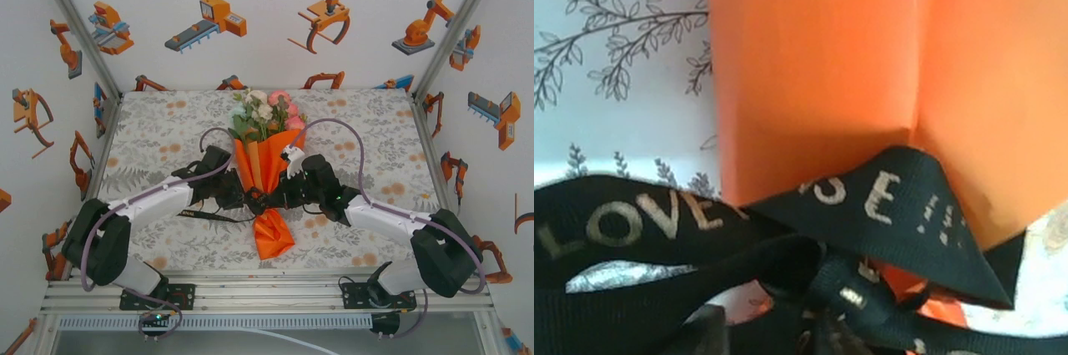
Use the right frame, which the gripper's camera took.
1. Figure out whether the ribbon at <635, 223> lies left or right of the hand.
Left
